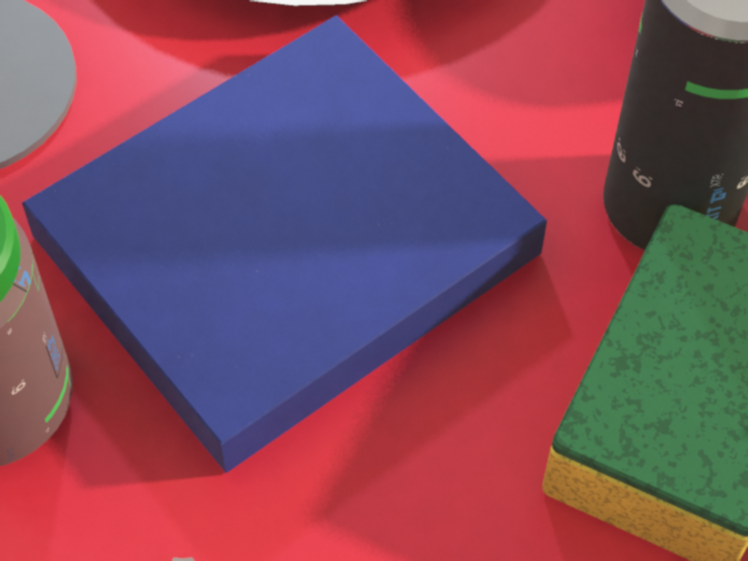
1. Find the distance between the box located at column 283, row 237 and the camera.
57.9 centimetres
2. What is the distance between the camera and point column 735, row 398?
52.6 centimetres
3. What's the camera's distance to point column 111, row 258?
57.3 centimetres
4. If I drew a straight line from the box located at column 283, row 237 to point column 245, row 439, how long would it be?
8.0 centimetres
